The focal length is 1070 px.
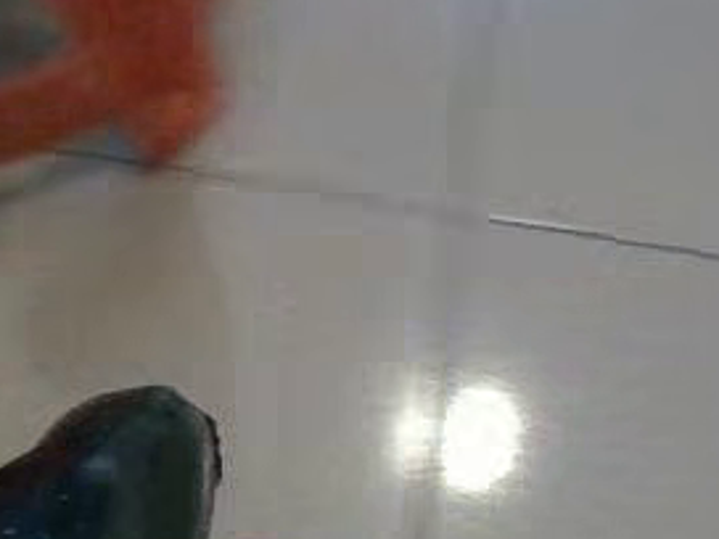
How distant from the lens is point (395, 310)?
0.686 metres

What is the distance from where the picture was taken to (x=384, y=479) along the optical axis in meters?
0.662

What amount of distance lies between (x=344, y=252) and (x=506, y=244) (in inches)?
4.17

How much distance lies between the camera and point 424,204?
70.3 centimetres

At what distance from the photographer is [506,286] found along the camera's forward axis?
27.41 inches

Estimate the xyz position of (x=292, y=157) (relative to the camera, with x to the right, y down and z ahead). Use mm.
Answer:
(-42, -70, 701)

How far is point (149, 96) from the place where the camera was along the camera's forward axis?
0.667 metres

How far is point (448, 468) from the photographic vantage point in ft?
2.186

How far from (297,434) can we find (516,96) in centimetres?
27.0

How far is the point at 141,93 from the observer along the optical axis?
0.664m

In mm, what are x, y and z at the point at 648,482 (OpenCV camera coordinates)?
(189, 138, 676)

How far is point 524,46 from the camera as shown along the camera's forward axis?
0.739 m

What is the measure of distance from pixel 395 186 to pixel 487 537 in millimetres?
234

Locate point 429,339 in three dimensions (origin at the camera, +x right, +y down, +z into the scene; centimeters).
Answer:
(4.5, 4.5, 68.4)

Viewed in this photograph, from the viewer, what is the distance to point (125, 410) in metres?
0.092

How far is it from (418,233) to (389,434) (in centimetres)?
13.1
